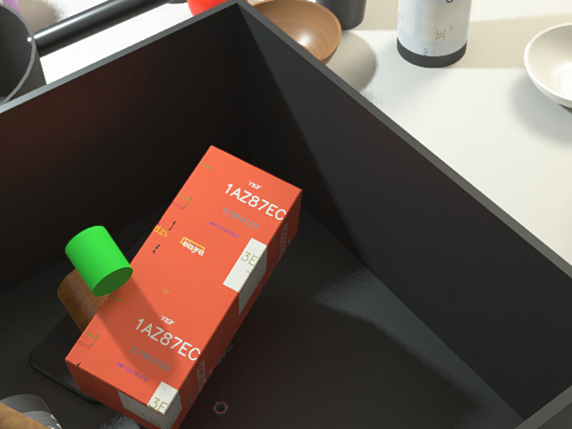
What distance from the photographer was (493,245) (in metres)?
0.598

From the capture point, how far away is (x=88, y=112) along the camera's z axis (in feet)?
2.333

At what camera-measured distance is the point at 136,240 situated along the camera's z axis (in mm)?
801

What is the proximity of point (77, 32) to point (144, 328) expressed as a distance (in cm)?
31.3

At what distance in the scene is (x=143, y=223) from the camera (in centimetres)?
81.3

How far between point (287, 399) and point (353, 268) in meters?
0.130

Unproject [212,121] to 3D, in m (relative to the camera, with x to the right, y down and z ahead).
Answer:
(-0.061, -0.077, 0.798)

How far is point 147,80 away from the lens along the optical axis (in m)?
0.728

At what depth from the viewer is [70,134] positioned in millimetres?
713

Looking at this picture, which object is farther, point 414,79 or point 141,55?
point 414,79

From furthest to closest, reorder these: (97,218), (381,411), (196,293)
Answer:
(97,218), (381,411), (196,293)

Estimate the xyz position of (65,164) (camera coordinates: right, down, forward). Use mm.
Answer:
(-166, -37, 729)

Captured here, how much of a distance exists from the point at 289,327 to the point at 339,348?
0.139ft

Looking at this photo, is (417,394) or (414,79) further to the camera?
(414,79)

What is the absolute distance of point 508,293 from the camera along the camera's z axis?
0.610 meters

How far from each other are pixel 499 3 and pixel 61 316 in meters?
0.553

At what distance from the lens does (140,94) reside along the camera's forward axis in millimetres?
732
